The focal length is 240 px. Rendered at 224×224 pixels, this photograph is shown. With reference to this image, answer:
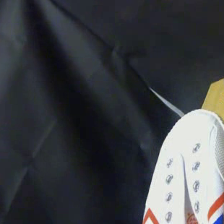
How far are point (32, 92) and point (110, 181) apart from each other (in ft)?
1.615

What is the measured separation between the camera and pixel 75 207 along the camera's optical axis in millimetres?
806

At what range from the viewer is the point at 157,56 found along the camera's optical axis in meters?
0.952

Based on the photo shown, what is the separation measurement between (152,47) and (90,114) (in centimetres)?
39.2

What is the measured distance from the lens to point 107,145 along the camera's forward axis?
958 millimetres

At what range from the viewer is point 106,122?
0.999 meters

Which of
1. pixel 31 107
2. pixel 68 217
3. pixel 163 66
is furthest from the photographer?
pixel 163 66

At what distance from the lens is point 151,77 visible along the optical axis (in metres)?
1.056

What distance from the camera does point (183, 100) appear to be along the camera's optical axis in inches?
42.26

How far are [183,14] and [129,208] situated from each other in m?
0.869

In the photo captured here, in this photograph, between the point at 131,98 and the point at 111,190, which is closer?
the point at 111,190

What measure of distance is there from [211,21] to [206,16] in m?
0.027

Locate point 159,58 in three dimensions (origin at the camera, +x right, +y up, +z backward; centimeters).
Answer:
(18.5, 25.4, -96.0)

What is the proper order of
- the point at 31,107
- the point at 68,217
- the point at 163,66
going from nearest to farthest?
the point at 68,217 < the point at 31,107 < the point at 163,66

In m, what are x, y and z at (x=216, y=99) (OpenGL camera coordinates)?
(0.330, 0.050, -0.705)

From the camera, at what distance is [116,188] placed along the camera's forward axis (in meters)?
0.908

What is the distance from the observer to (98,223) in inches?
32.18

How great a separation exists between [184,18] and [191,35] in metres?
0.078

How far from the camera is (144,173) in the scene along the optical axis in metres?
0.993

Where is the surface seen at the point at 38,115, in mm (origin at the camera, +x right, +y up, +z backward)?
(-283, -11, -872)

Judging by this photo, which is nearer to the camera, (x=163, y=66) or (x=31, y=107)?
(x=31, y=107)

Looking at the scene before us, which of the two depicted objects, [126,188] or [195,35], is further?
[126,188]

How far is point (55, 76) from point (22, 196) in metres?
0.518
